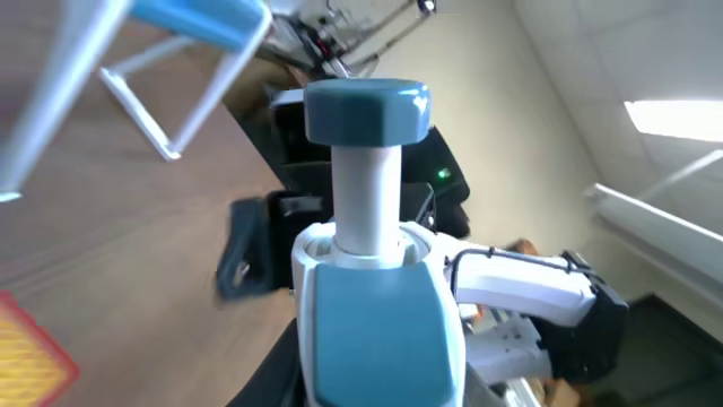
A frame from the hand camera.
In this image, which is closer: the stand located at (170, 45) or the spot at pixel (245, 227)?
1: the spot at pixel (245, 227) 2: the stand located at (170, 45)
1: the spot at pixel (245, 227)

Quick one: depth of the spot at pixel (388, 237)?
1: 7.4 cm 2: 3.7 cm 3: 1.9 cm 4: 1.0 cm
1: 7.4 cm

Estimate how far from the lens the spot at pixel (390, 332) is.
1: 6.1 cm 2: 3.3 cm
1: 6.1 cm

